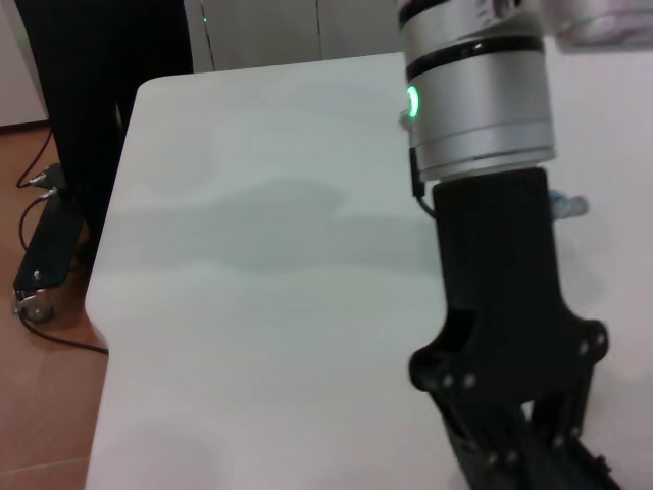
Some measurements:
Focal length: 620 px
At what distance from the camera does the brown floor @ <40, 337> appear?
Estimated at 57.4 in.

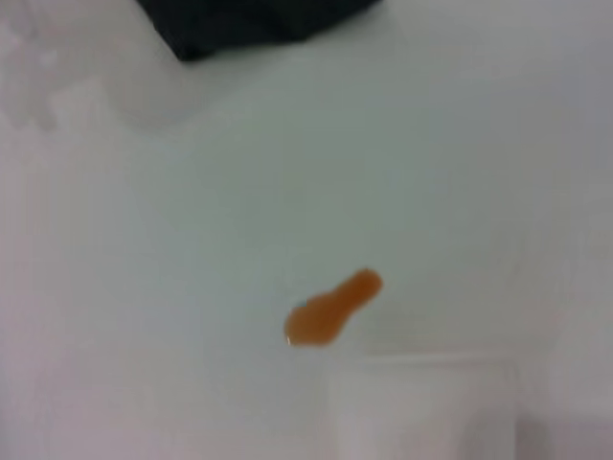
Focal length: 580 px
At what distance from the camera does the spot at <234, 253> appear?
Estimated at 11.5 in.

